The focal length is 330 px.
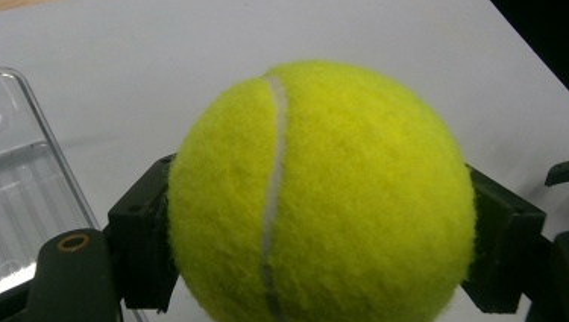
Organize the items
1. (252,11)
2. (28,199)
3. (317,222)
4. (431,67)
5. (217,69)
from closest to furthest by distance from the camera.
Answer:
(317,222) → (28,199) → (217,69) → (252,11) → (431,67)

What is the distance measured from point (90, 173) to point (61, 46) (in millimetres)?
105

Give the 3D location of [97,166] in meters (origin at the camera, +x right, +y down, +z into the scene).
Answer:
(-0.128, 0.004, 0.221)

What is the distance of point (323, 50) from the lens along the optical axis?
0.333 m

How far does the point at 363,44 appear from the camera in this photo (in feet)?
1.170

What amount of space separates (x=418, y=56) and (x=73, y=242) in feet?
1.293

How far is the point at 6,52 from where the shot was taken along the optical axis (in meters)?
0.228

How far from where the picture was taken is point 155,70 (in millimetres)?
261

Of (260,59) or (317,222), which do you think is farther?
(260,59)

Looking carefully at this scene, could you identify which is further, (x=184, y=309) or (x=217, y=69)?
(x=217, y=69)

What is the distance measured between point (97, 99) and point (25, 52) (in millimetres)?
61

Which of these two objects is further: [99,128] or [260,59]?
[260,59]

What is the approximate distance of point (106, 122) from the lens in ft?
0.766

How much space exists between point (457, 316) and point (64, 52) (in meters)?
0.375

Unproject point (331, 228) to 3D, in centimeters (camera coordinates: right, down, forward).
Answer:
(0.8, 1.1, 5.4)

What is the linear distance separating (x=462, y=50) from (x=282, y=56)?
0.806 feet

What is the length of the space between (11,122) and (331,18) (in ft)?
0.980

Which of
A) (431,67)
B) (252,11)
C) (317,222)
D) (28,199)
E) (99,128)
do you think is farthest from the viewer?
(431,67)

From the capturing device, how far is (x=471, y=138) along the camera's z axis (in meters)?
0.362

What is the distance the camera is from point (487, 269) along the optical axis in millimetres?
79

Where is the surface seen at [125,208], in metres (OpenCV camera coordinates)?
(-0.035, 0.010, 0.070)

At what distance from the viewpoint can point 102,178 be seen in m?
0.219

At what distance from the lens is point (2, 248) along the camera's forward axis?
0.608 ft
